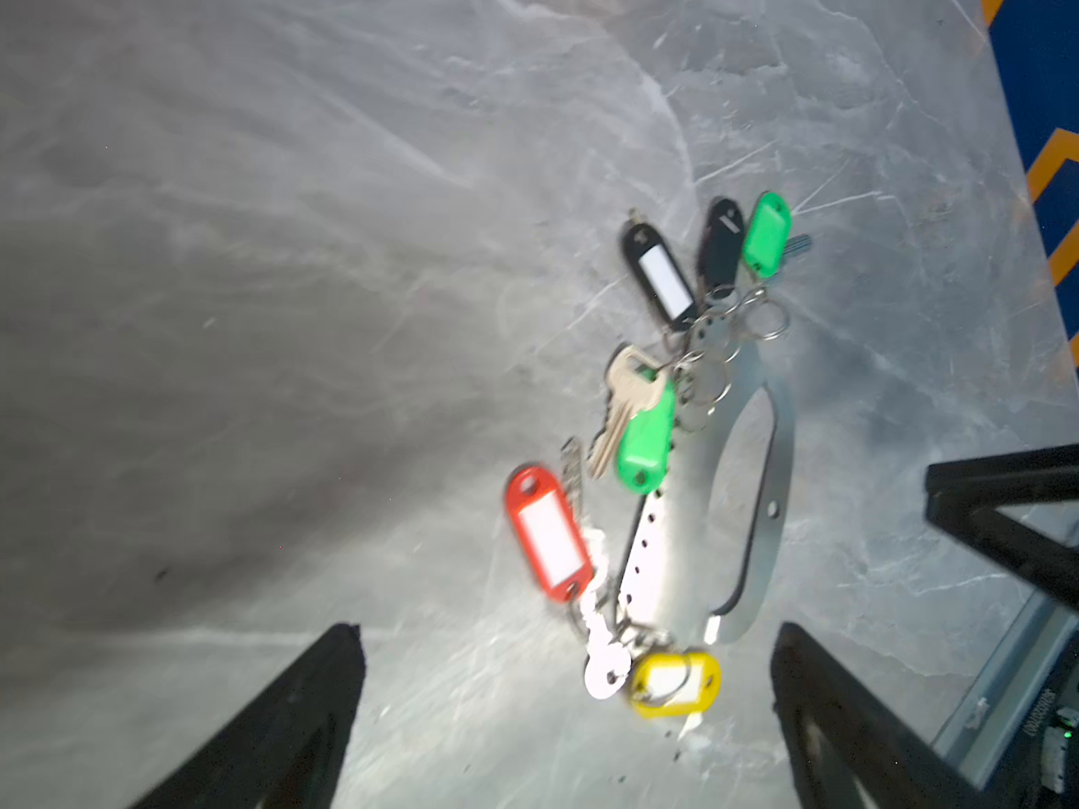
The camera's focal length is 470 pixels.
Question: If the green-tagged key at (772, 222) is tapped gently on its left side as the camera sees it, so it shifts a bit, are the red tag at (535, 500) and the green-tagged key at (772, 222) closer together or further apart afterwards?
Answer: Further apart.

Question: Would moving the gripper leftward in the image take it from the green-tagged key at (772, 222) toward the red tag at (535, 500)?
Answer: Yes.

